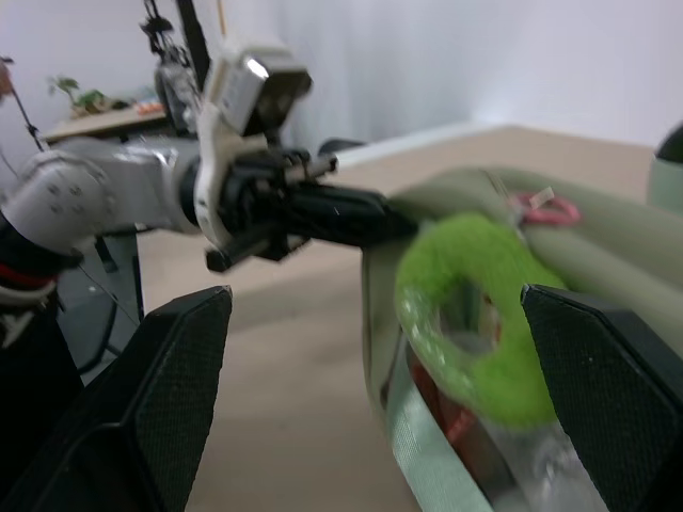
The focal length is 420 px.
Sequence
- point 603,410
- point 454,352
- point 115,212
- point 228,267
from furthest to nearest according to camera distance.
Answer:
1. point 115,212
2. point 228,267
3. point 454,352
4. point 603,410

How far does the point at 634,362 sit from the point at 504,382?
0.051 meters

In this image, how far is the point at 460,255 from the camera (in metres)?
0.137

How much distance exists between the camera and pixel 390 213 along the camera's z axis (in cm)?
20.6

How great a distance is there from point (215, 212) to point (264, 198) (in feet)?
0.088

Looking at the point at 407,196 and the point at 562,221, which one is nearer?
the point at 562,221

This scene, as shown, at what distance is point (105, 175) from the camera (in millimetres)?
249

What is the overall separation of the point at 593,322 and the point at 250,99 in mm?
169

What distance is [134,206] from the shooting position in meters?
0.255

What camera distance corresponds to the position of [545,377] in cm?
9.1

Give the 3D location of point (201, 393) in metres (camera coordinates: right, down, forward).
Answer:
(-0.026, 0.026, 0.080)

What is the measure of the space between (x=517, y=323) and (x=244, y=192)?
0.149m

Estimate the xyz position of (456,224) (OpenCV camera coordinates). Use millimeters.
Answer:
(40, -10, 142)

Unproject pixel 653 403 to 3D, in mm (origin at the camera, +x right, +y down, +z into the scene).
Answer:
(46, 22, 61)

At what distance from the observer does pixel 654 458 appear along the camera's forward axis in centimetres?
6.1

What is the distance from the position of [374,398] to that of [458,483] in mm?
62

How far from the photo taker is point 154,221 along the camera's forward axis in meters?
0.258

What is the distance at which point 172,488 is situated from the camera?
6.6cm

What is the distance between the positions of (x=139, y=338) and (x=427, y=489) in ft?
0.483

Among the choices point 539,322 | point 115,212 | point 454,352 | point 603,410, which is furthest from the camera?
point 115,212

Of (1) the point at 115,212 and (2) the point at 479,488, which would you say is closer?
(2) the point at 479,488

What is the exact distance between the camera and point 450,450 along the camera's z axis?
0.554ft

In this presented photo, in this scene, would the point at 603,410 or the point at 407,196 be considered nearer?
the point at 603,410
